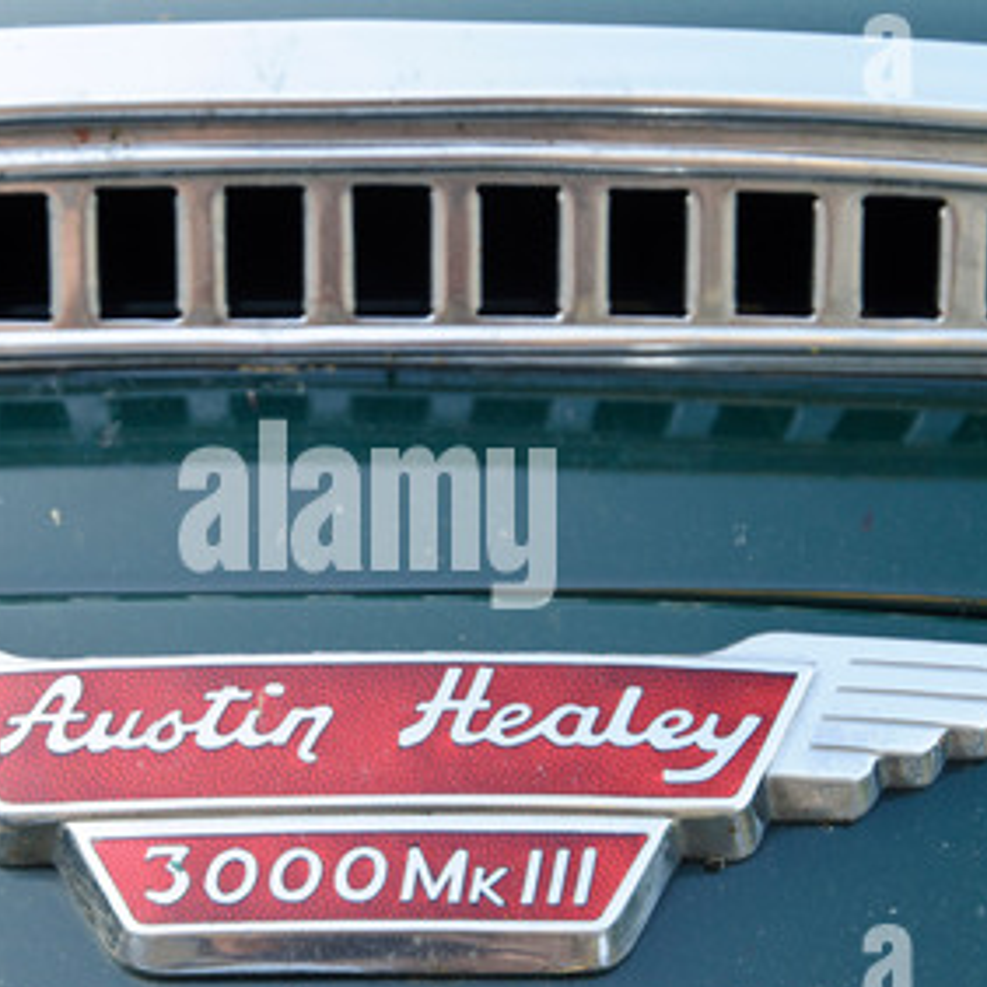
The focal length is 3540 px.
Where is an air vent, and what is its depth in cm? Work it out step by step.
Pixel: (264, 250)
Endpoints: (264, 187), (264, 316)
Size in pixels = 316 - 187 = 129 px
True size ≈ 2.0 cm
Depth = focal length × true size / size in pixels = 3540 × 2.0 / 129 = 54.9 cm
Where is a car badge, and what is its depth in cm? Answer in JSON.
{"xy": [369, 771], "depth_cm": 47.8}
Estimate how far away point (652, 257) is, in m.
0.545
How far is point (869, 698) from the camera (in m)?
0.487
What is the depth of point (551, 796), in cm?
47.6
